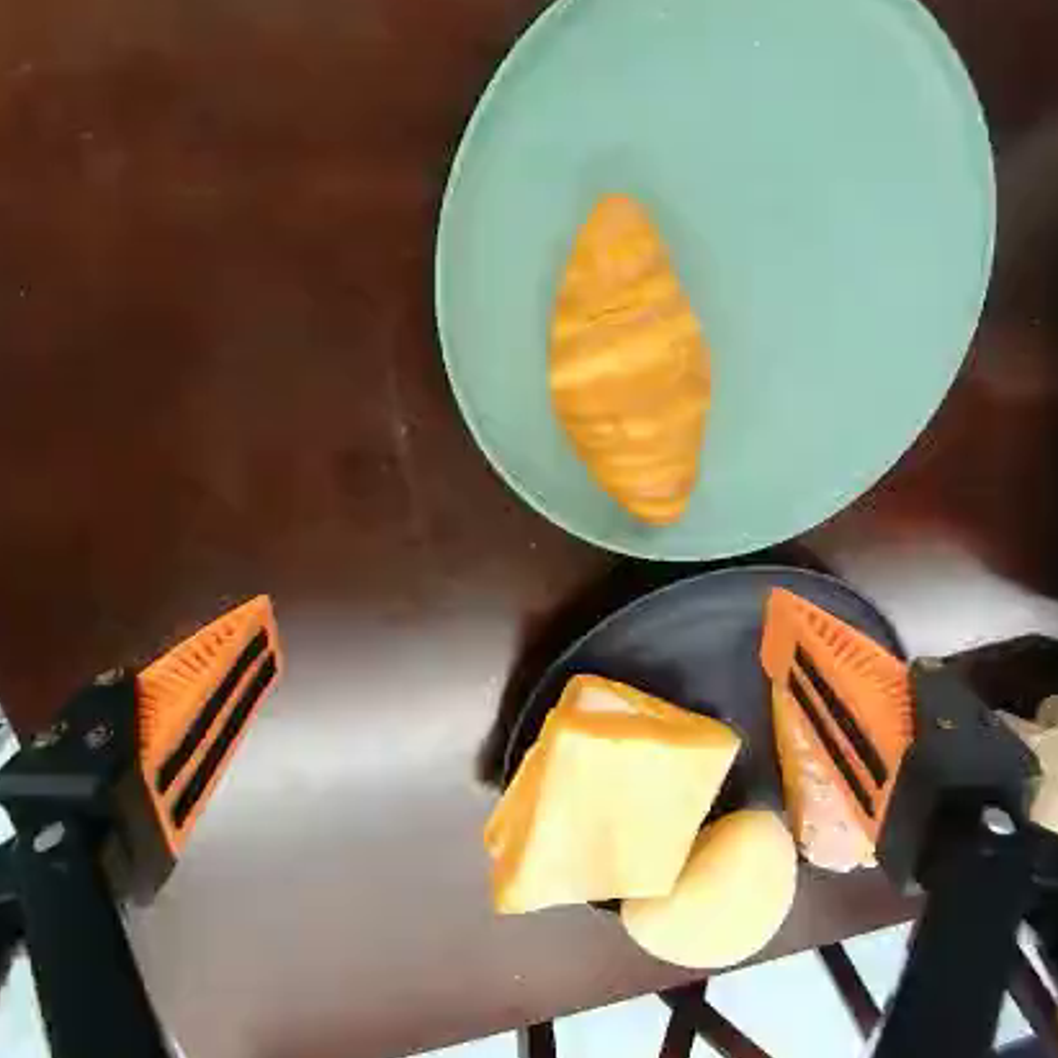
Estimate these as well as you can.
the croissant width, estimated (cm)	6.6
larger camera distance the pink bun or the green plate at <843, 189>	pink bun
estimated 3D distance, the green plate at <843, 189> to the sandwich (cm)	31.3
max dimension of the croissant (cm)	13.0
